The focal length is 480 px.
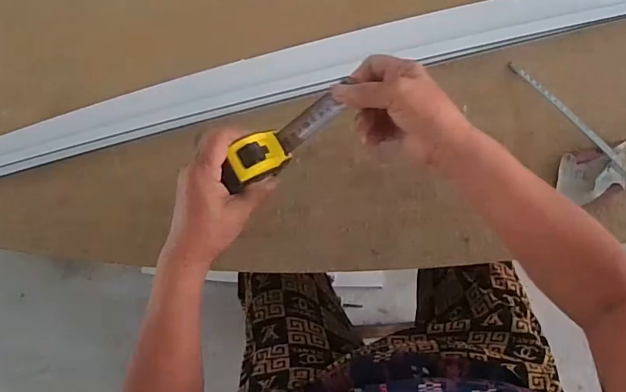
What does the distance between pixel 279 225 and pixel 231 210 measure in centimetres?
12.0

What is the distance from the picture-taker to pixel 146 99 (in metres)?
0.51

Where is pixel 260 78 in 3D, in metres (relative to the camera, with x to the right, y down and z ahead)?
(-0.057, -0.121, 0.488)

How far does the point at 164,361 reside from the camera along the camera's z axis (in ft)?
1.25

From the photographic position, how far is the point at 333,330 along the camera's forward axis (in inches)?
23.63

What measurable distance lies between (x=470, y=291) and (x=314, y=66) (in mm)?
309

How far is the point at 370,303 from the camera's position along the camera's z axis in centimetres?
105.2

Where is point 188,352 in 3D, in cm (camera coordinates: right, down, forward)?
(-11.1, 14.1, 39.7)

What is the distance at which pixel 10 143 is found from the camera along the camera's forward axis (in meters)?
0.55

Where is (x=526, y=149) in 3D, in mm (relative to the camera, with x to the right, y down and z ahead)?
(234, -46, 485)

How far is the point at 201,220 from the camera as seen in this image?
410 mm

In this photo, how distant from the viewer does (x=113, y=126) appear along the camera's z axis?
52.9 cm

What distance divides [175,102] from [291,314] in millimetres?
293

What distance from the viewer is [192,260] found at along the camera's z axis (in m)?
0.41

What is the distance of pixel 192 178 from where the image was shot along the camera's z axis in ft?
1.34
